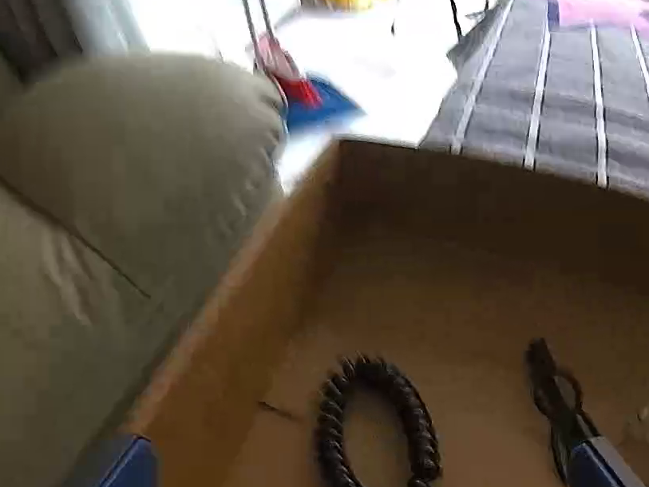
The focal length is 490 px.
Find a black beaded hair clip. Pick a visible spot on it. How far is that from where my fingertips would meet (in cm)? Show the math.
Where the fingertips would meet: pixel (359, 424), depth ≈ 13.1 cm
Black beaded hair clip: pixel (362, 371), depth ≈ 18.0 cm
Ahead = object depth - fingertip depth = 18.0 - 13.1 = 4.9 cm
Right of the fingertips ≈ 0.1 cm
Down from the fingertips ≈ -0.7 cm
Straight-line distance = √(ahead² + right² + down²) = √(4.9² + 0.1² + (-0.7)²) = 5.0 cm
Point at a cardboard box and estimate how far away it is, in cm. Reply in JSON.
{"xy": [437, 263], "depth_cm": 21.5}
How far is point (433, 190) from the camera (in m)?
0.204
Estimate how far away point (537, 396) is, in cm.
17.3
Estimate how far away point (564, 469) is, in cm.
15.6
